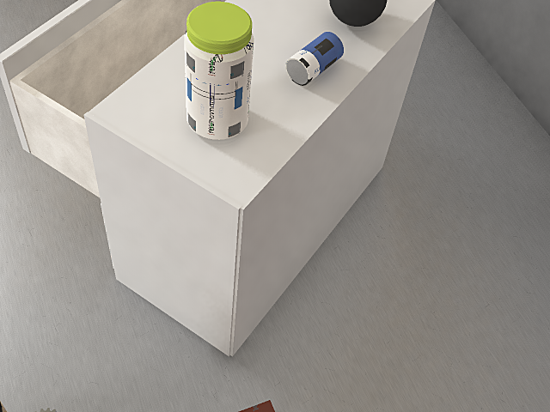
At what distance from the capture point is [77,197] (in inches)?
41.41

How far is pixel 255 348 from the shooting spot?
3.057ft

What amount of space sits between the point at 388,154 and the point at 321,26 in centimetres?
37.3

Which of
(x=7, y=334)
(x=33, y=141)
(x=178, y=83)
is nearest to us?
(x=178, y=83)

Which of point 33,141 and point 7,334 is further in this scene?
point 7,334

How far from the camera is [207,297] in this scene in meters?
0.836

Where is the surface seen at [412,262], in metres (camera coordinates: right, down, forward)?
(0.201, 0.082, 1.031)

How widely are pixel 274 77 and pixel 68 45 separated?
252 millimetres

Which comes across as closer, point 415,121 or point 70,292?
point 70,292

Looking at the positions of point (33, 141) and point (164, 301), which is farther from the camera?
point (164, 301)

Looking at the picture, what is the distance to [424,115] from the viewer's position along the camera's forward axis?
121.1cm

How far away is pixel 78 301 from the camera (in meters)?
0.951

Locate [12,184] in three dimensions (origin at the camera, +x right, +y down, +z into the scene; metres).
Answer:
(-0.391, -0.031, 1.056)

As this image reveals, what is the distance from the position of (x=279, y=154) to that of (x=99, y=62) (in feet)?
1.055

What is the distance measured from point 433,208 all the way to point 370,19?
388 mm

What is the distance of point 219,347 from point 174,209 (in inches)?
10.14

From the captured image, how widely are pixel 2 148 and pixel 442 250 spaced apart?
0.688m

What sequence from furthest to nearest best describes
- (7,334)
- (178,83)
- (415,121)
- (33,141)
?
1. (415,121)
2. (7,334)
3. (33,141)
4. (178,83)

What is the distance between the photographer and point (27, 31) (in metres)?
1.257

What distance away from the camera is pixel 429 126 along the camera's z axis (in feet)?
3.926

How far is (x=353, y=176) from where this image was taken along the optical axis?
0.988m

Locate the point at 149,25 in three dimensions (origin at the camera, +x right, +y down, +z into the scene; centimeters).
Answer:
(-16.7, -24.2, 94.7)

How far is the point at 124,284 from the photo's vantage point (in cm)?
97.1
